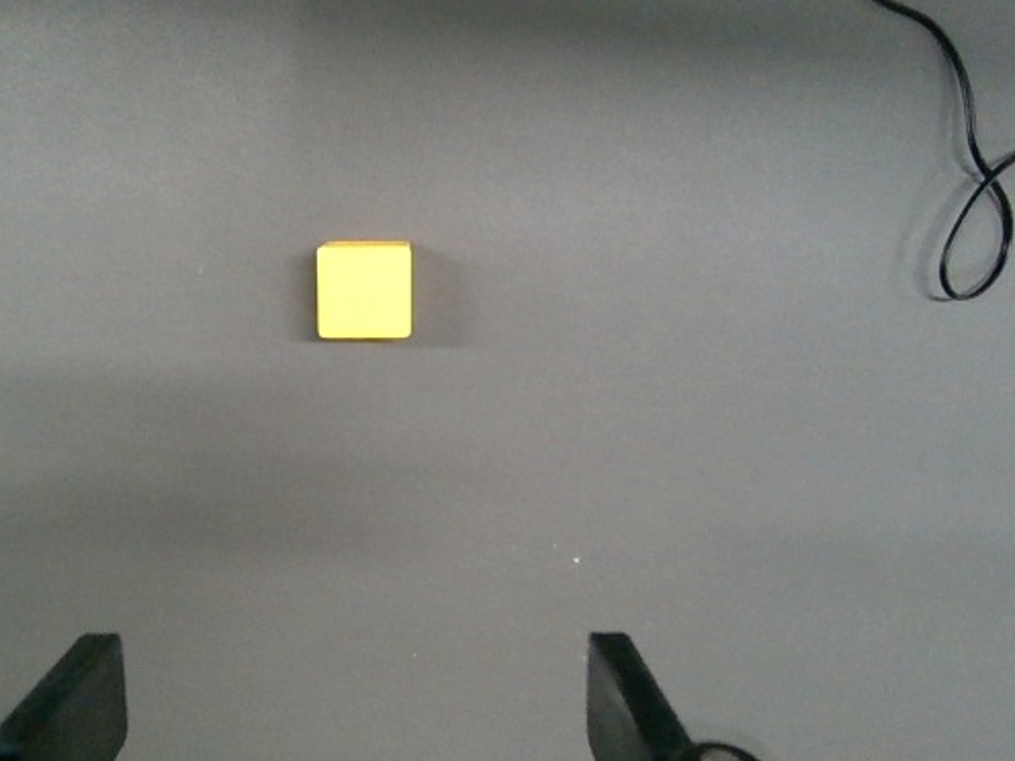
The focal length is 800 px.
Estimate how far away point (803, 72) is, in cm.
44.6
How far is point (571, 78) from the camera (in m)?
0.449
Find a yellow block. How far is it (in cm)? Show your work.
Location: (367, 277)
Edge pixels: (364, 242), (364, 338)
Apparent size = 338 - 242 = 96 px
Real size ≈ 5.1 cm
Distance from the camera = focal length · real size / apparent size = 800 · 5.1 / 96 = 42.5 cm
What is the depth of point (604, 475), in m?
0.499
